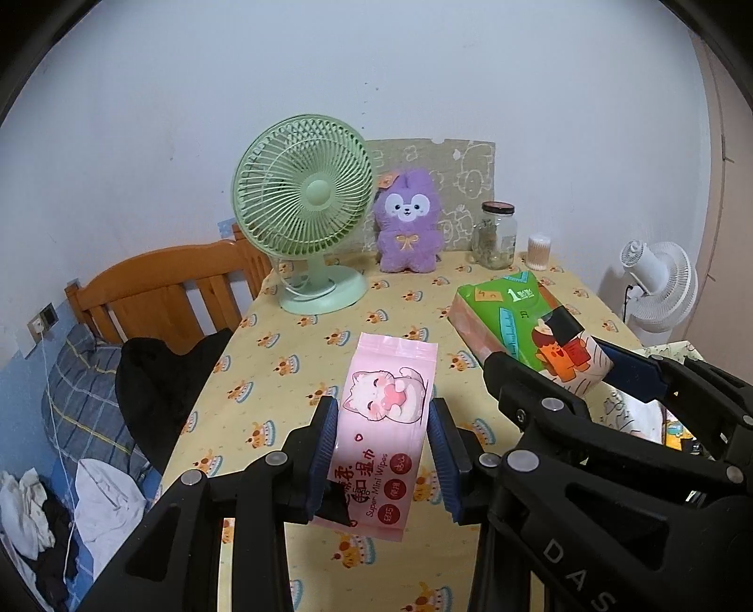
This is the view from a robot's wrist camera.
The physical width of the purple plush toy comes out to 0.12 meters.
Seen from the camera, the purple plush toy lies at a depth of 0.55 meters.
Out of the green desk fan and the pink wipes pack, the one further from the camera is the green desk fan.
